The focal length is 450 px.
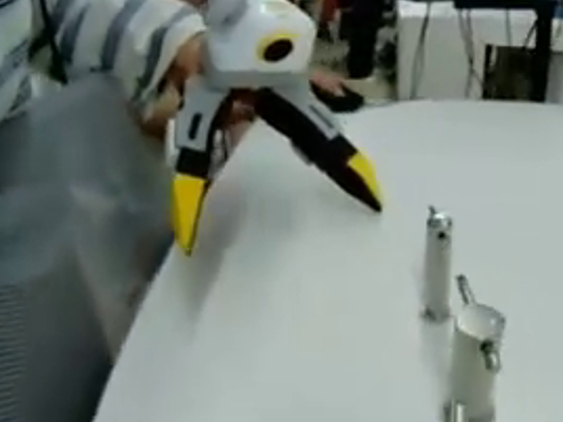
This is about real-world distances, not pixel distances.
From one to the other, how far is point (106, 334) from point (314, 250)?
0.169 m

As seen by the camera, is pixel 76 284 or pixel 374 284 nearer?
pixel 374 284

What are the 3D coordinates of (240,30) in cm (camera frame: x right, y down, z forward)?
(-3.7, -12.3, 29.3)

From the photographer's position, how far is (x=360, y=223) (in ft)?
1.113

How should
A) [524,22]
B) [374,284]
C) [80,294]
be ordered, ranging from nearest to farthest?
[374,284] → [80,294] → [524,22]

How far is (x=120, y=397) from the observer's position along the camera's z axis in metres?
0.233

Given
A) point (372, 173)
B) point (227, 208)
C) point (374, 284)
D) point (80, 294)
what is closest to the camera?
point (374, 284)

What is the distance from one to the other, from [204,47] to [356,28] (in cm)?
345.0

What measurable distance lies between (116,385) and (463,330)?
0.201 metres

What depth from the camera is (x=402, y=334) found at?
231 millimetres

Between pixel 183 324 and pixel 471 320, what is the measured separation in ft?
0.615

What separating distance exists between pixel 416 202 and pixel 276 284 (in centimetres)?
14.1

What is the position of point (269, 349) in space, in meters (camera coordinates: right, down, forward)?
(-0.009, 0.076, 0.243)

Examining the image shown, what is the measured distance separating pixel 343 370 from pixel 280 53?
0.216 m

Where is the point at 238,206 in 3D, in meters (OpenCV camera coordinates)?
(-0.039, -0.004, 0.397)

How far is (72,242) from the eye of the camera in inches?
12.53

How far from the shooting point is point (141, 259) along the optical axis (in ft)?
1.186

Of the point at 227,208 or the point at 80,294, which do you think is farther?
the point at 227,208

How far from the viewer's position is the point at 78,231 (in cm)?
32.6

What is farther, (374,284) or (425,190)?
(425,190)

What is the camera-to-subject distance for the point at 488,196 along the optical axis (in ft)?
1.137

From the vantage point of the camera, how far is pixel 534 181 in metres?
0.360

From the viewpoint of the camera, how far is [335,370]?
0.719 ft
